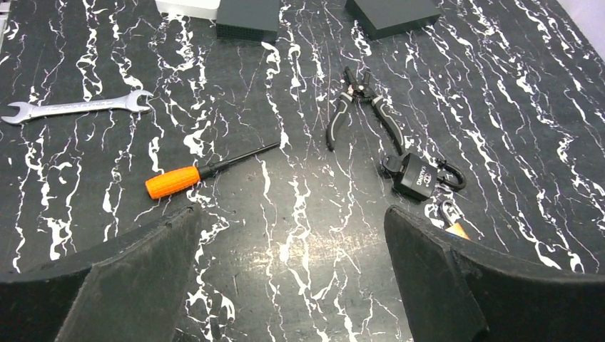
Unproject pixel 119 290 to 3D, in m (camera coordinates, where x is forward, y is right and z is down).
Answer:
(0.081, -0.047, 0.031)

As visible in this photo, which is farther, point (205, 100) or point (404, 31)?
point (404, 31)

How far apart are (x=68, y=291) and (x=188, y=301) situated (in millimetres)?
314

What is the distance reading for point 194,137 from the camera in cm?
42.9

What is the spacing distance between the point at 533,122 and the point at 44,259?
0.753m

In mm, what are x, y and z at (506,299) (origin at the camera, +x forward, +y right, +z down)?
(64, 44, 26)

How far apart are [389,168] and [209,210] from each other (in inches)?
9.85

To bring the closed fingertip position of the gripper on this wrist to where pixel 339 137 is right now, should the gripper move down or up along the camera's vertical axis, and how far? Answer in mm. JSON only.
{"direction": "up", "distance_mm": 72}

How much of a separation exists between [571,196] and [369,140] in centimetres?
33.7

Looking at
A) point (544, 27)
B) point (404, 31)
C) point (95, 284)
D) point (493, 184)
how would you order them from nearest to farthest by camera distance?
point (95, 284) → point (493, 184) → point (404, 31) → point (544, 27)

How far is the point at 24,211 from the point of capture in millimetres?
357

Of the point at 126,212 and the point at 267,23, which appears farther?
the point at 267,23

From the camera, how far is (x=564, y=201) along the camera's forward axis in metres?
0.479

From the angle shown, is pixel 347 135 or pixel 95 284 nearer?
pixel 95 284

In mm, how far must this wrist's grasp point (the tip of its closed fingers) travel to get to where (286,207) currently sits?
259

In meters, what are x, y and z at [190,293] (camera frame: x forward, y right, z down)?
(0.347, -0.121, 0.136)

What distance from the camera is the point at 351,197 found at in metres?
0.427

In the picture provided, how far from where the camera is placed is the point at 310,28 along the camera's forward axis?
55.4 centimetres

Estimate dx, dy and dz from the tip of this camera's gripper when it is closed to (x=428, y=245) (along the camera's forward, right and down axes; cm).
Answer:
(-4.9, 4.5, 0.6)

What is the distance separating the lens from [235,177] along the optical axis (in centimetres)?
41.4

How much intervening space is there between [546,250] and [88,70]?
71.6cm

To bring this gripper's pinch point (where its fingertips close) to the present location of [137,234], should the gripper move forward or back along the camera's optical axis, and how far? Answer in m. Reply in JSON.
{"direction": "back", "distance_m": 0.047}

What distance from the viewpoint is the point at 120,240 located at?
9.6 cm

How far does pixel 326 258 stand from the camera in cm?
38.7

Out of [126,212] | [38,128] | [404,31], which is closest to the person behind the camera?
[126,212]

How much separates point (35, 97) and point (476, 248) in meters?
0.541

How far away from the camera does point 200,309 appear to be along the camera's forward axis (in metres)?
0.342
